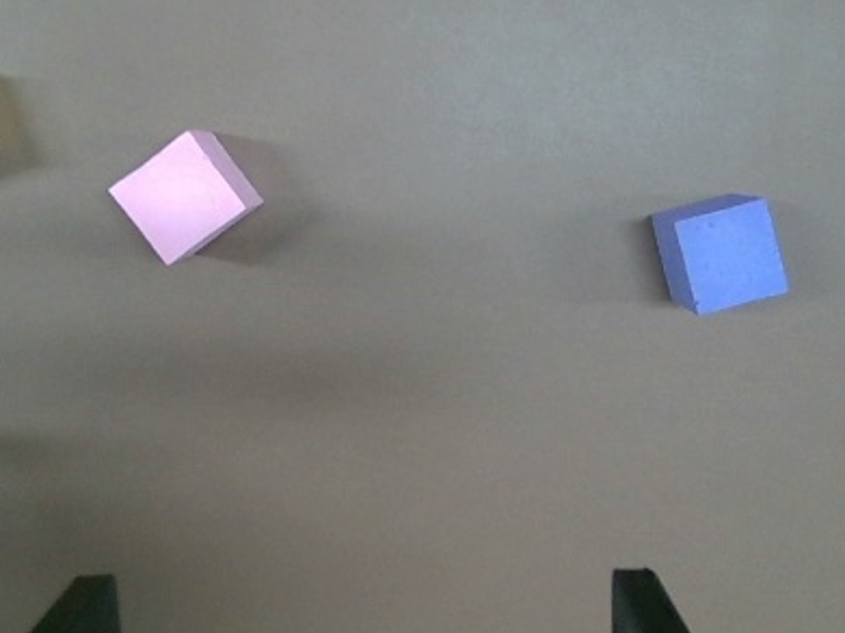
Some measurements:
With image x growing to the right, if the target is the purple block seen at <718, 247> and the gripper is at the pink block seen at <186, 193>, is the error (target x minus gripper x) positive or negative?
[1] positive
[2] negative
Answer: 1
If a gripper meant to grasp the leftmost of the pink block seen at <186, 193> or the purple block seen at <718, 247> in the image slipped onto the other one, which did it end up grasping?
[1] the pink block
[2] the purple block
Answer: 2
